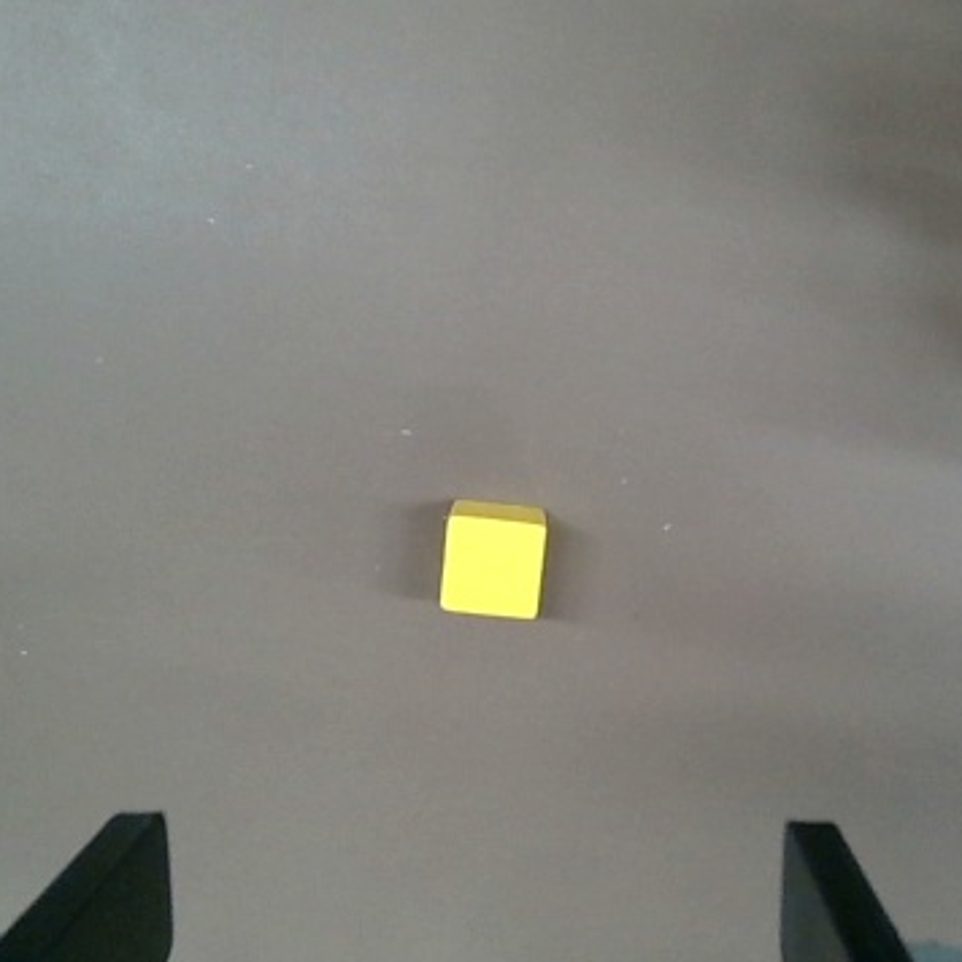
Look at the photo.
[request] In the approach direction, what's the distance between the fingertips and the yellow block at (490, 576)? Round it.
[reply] 36 centimeters
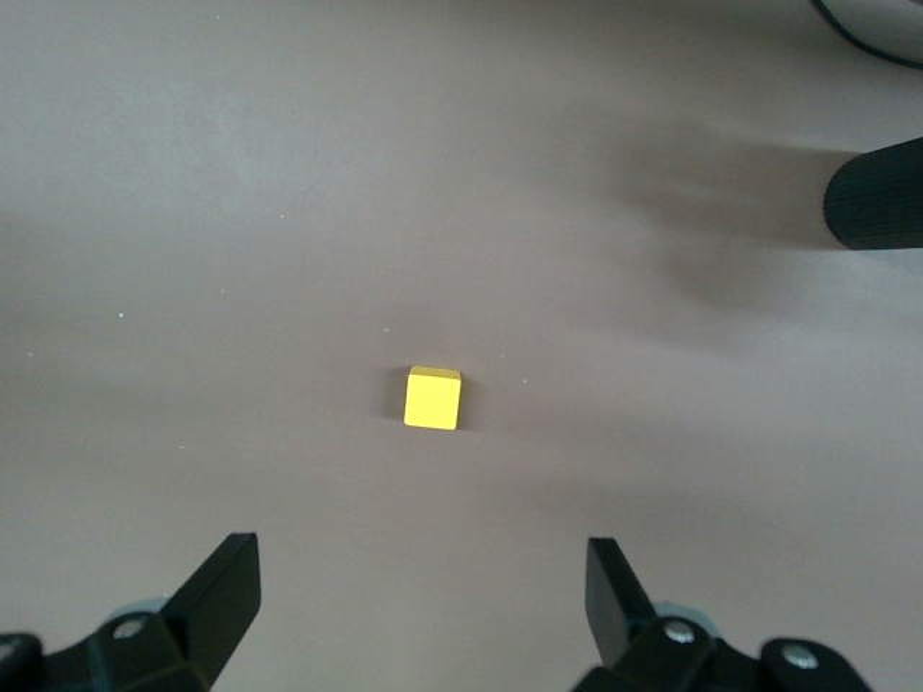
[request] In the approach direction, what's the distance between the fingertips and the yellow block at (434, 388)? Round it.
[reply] 36 centimeters
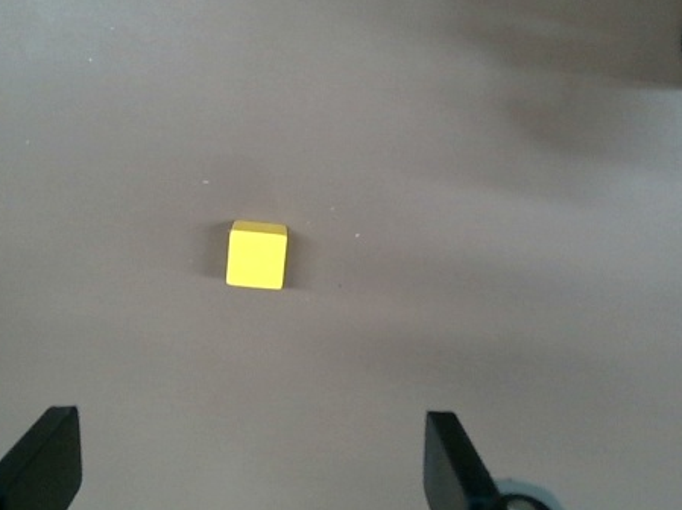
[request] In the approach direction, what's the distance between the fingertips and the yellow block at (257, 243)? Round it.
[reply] 35 centimeters
